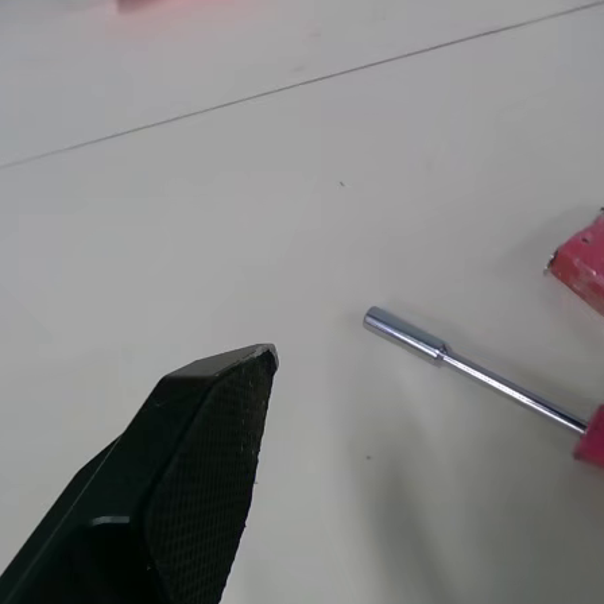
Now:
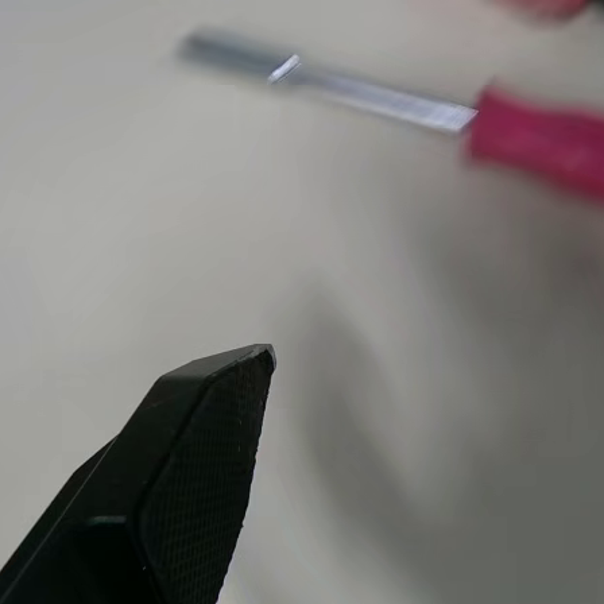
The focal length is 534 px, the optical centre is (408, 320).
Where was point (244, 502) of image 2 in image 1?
on the gripper
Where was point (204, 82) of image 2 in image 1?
[366, 353]
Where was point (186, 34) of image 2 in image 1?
[360, 310]
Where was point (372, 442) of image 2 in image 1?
out of view
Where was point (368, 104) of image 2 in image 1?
[498, 402]
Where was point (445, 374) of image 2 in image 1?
out of view
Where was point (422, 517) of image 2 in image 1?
out of view
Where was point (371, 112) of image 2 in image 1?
[499, 409]
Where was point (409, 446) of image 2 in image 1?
out of view
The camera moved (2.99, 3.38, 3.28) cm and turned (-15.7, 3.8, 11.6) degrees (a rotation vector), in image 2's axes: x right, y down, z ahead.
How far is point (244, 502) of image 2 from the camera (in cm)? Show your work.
Same point in image 1: it moves with the camera, so can't triangulate
Estimated depth ≈ 8.5 cm
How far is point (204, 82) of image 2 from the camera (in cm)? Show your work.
Same point in image 1: (366, 353)
Lens distortion: small
With the camera's turn undone = (366, 353) rotated by (15.7, -3.8, -11.6) degrees = (322, 217)
Disparity in y = 217 - 82 = 135 px
Pixels from centre = 217 - 320 = -103 px
Depth = (focal length * move down - pixels from centre * move ahead) / disparity = (534 * 3.38 - (-103) * 3.28) / 135 = (1804.92 - (-337.84)) / 135 = 2142.76 / 135 = 15.9 cm
